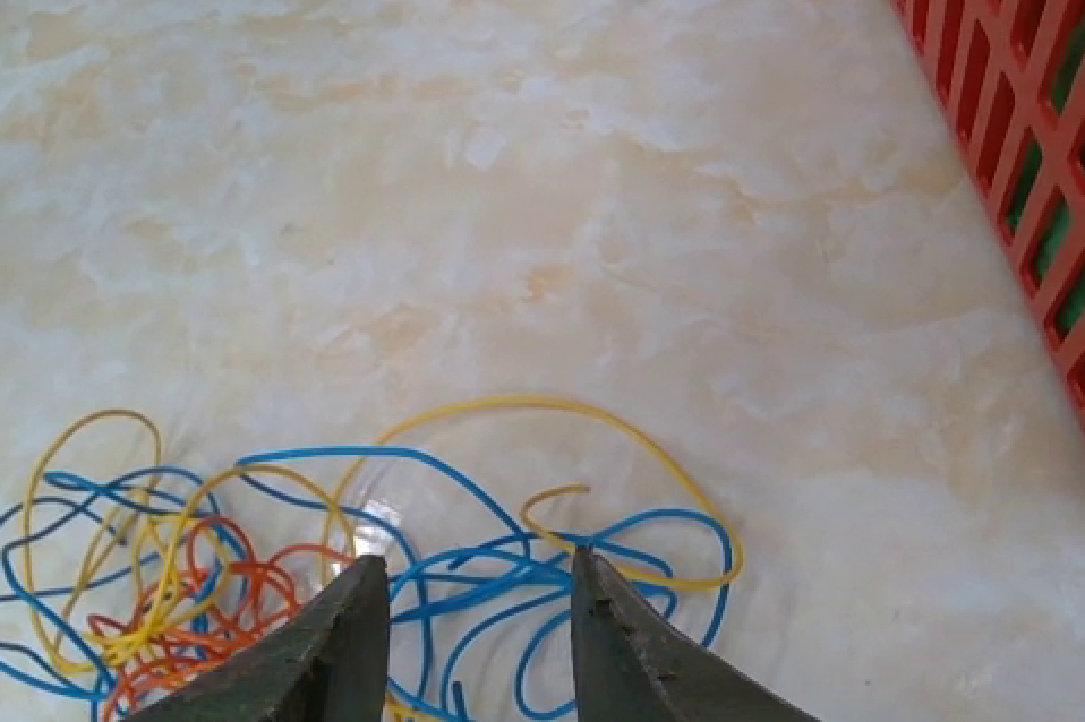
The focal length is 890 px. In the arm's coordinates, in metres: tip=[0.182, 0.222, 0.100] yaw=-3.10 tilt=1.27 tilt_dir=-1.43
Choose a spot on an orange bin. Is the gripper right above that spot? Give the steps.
Orange bin: at (1063, 21)
Where the gripper would land: (588, 655)
Error right in the image ≈ 0.104 m
Error up in the image ≈ 0.087 m
Image right, in the arm's axes = (cos(yaw), sin(yaw)) = (cos(-3.10), sin(-3.10)) = (-0.999, -0.042)
Image up, in the arm's axes = (-sin(yaw), cos(yaw)) = (0.042, -0.999)
Move = error right * image right + error up * image up = 0.104 * (-0.999, -0.042) + 0.087 * (0.042, -0.999) = (-0.100, -0.091) m
New position = tip + move = (0.182, 0.222) + (-0.100, -0.091) = (0.082, 0.131) m
Length of the move = sqrt((-0.100)^2 + (-0.091)^2) = 0.135 m
Lined up (within 0.02 m)? 0.135 >= 0.02, so no
